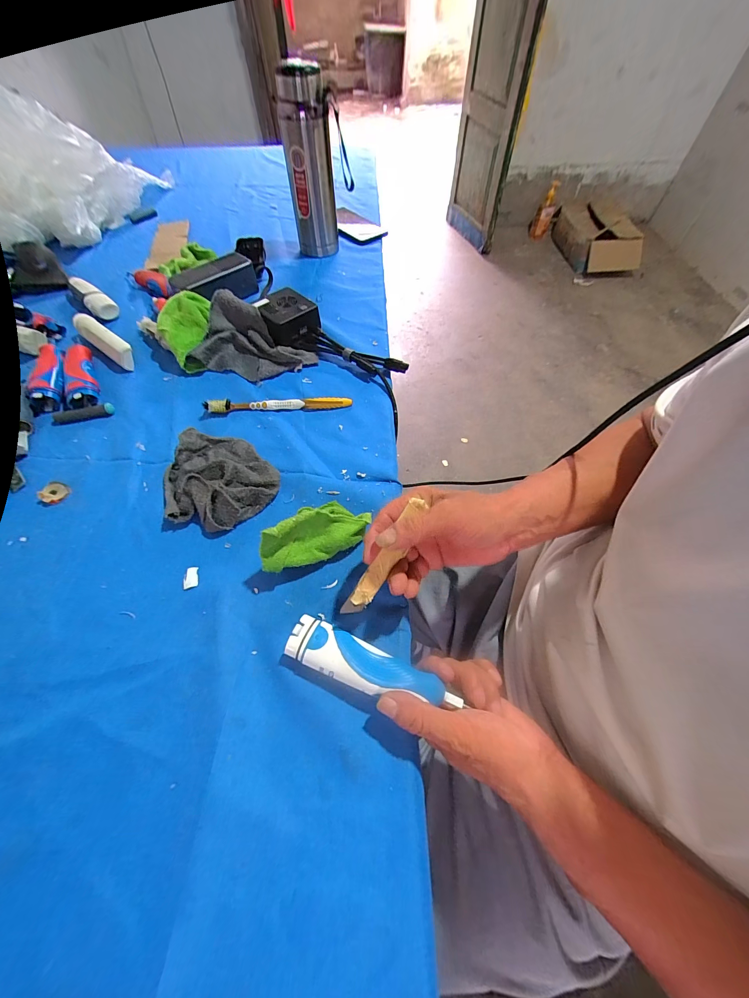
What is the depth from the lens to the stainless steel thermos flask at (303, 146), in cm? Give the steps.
Opposite edges: (300, 59), (314, 258)
Physical size across the line of sight ≈ 36.0 cm
Size in pixels = √((314 - 300)² + (258 - 59)²) = 199 px
Focal length ≈ 330 px
Distance = focal length · physical size / size in pixels = 330 · 36.0 / 199 = 59.7 cm
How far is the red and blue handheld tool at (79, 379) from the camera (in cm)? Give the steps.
Opposite edges: (74, 343), (84, 407)
Physical size across the line of sight ≈ 8.8 cm
Size in pixels = √((84 - 74)² + (407 - 343)²) = 65 px
Distance = focal length · physical size / size in pixels = 330 · 8.8 / 65 = 44.7 cm
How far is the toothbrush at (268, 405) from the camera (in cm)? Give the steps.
Opposite edges: (203, 407), (352, 403)
Physical size across the line of sight ≈ 19.5 cm
Size in pixels = √((352 - 203)² + (407 - 403)²) = 149 px
Distance = focal length · physical size / size in pixels = 330 · 19.5 / 149 = 43.2 cm
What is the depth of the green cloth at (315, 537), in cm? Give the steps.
Opposite edges: (259, 547), (370, 523)
Physical size across the line of sight ≈ 10.8 cm
Size in pixels = √((370 - 259)² + (547 - 523)²) = 114 px
Distance = focal length · physical size / size in pixels = 330 · 10.8 / 114 = 31.3 cm
